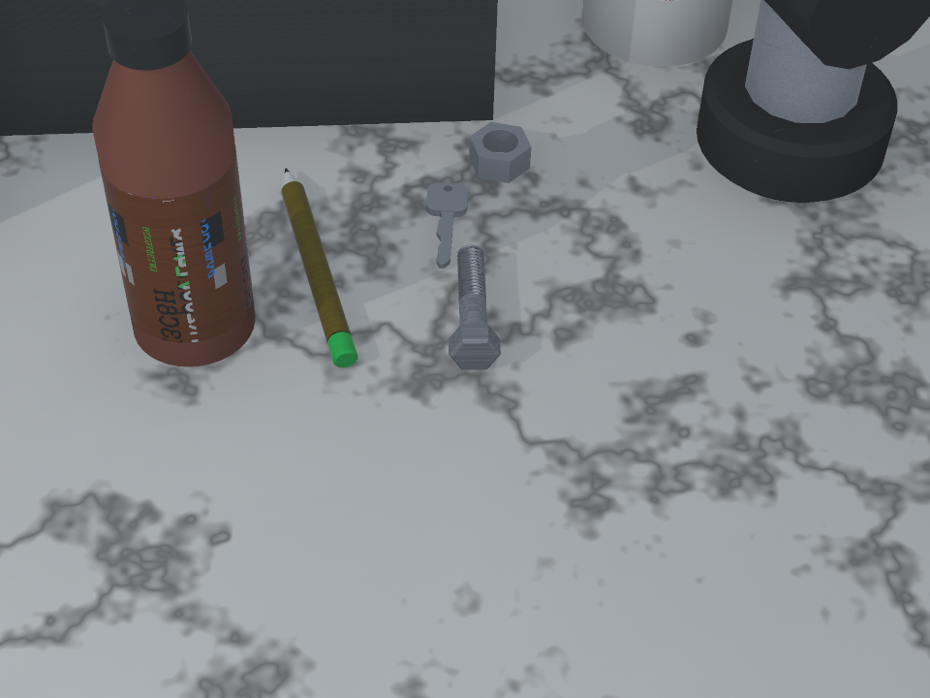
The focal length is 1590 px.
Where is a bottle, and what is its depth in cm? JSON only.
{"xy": [172, 188], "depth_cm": 59.1}
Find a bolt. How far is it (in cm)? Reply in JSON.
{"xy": [474, 326], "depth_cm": 65.7}
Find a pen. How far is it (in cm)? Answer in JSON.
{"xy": [318, 273], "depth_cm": 68.8}
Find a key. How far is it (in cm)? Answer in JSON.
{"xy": [448, 208], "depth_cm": 72.7}
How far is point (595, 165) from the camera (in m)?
0.754
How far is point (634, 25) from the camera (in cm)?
79.1
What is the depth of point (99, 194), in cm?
73.5
